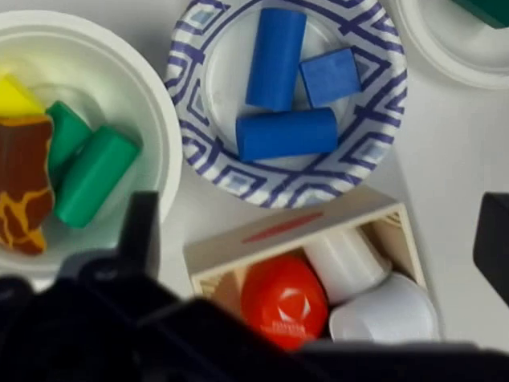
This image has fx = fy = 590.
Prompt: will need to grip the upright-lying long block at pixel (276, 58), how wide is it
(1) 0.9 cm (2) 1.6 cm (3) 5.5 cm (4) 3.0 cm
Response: 4

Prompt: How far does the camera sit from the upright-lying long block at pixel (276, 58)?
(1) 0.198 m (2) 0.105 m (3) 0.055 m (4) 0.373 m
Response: 4

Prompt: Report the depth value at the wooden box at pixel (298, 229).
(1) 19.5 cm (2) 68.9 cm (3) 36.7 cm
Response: 3

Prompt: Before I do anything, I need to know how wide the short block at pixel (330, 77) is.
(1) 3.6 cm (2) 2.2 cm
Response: 1

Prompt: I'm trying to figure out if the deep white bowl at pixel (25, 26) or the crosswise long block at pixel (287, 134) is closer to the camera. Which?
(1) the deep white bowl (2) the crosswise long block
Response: 1

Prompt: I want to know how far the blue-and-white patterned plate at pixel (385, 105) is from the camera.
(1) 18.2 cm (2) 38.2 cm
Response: 2

